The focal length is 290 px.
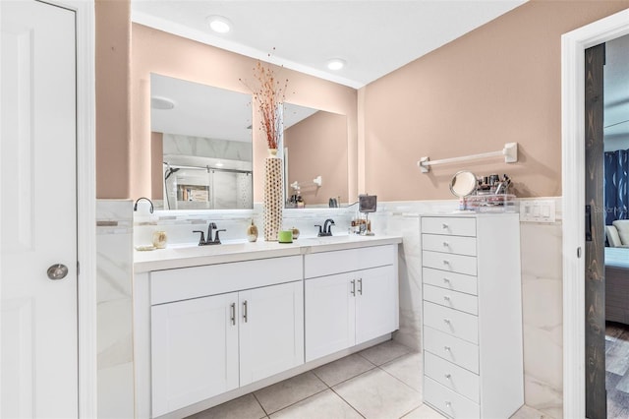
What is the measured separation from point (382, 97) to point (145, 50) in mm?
1909

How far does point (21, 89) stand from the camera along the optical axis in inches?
43.5

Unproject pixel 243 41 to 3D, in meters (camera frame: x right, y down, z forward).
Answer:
(-0.52, -1.22, 2.10)

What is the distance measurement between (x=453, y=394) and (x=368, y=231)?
1.34 m

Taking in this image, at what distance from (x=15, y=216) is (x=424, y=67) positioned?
2.65m

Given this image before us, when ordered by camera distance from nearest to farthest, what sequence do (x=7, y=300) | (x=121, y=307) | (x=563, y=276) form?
1. (x=7, y=300)
2. (x=121, y=307)
3. (x=563, y=276)

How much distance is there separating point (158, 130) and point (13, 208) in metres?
1.01

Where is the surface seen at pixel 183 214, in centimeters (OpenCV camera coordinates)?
(-92, 4, 200)

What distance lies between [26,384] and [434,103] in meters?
2.79

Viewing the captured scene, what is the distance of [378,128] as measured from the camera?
2709mm

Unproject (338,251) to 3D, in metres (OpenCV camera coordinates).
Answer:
(0.17, 0.29, 2.02)

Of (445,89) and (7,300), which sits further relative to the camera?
(445,89)

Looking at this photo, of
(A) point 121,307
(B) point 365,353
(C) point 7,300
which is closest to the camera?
(C) point 7,300

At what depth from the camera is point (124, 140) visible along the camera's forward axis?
52.1 inches

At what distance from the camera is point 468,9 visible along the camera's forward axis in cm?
179

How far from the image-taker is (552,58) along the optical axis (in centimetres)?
161

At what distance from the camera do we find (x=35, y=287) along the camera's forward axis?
113cm

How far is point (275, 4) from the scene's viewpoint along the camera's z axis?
173 cm

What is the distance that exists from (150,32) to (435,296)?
248 centimetres

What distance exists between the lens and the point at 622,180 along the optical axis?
1.87m

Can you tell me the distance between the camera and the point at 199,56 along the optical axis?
6.84ft

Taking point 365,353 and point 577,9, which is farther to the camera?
point 365,353

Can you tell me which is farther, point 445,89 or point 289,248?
point 445,89
